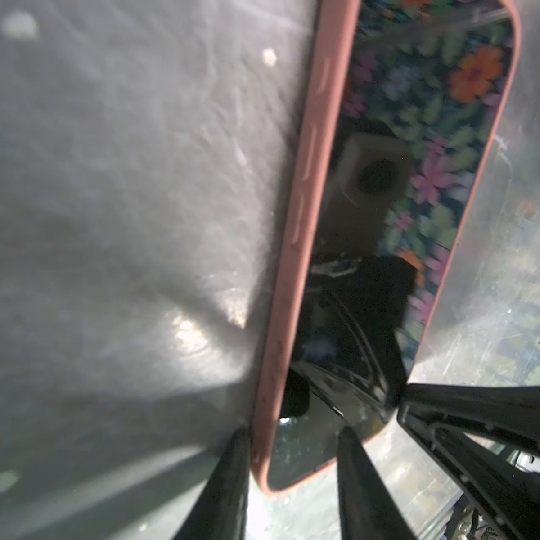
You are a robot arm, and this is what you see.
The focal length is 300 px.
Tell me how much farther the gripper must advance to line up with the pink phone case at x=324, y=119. ~0.011 m
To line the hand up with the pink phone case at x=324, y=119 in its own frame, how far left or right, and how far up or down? right by 0.007 m and up by 0.086 m
